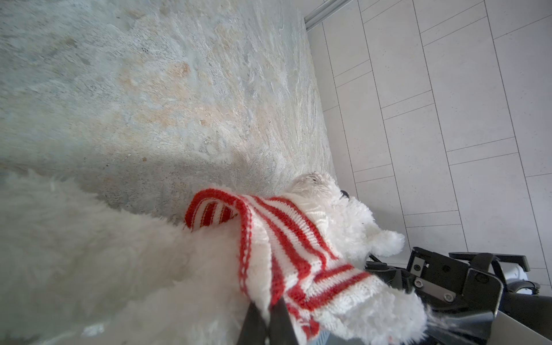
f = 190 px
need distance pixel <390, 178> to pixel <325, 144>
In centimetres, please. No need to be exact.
25 cm
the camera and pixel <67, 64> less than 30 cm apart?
Yes
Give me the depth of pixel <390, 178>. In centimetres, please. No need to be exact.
65 cm
